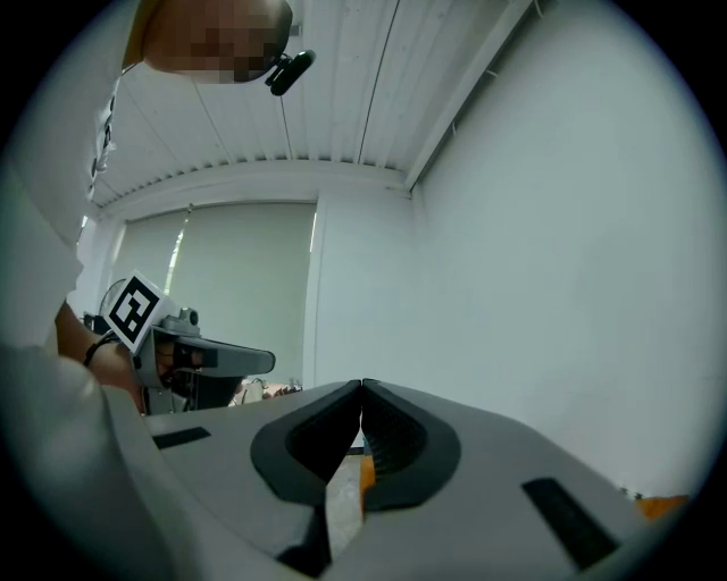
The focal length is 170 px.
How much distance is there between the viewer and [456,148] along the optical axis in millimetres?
1149

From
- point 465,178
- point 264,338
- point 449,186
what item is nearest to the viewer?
point 465,178

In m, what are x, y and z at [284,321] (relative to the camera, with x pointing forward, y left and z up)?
(1.571, 0.789, -0.293)

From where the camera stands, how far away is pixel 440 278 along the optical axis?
4.600 ft

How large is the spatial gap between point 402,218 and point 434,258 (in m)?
0.736

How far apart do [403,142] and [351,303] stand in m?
1.875

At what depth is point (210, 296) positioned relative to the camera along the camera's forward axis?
4.892ft

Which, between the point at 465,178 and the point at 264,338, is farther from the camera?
the point at 264,338

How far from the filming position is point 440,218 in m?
1.441

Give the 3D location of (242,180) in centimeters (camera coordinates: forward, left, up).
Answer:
(163.7, 152.1, 137.6)

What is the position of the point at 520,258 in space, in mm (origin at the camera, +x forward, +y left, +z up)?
(692, -796, 172)

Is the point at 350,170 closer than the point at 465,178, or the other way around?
the point at 465,178

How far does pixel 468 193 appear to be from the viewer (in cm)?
106.7

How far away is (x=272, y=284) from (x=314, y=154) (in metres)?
1.618

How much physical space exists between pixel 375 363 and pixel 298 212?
1.907 meters

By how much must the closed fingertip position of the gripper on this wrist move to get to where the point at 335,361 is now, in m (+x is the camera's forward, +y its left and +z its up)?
(1.314, 0.251, -0.555)

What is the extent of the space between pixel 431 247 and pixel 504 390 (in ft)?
4.266

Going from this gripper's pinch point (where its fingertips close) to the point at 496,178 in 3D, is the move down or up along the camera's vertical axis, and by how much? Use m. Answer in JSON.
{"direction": "up", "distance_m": 0.758}

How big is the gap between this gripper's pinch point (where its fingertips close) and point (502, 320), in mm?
1025

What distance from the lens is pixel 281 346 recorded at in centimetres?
150.4

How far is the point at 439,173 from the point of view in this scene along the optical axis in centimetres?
143.8

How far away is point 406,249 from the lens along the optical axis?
72.00 inches

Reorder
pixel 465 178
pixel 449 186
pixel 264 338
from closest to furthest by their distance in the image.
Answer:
pixel 465 178
pixel 449 186
pixel 264 338

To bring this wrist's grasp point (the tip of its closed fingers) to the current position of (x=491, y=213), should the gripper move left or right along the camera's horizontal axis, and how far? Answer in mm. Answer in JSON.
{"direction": "right", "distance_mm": 793}

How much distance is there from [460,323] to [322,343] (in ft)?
3.682

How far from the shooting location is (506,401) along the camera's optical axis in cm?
66.1

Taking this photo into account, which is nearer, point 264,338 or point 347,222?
point 264,338
